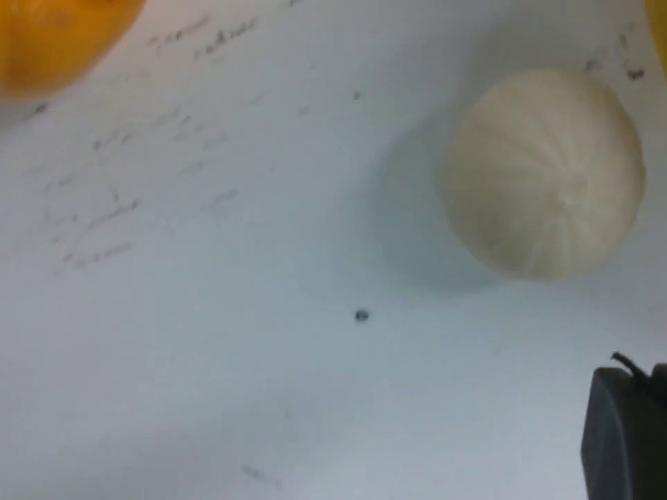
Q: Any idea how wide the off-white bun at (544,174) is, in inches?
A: 2.0 in
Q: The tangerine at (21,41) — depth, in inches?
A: 5.0 in
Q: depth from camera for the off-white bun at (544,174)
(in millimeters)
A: 147 mm
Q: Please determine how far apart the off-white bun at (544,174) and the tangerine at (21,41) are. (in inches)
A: 4.5 in
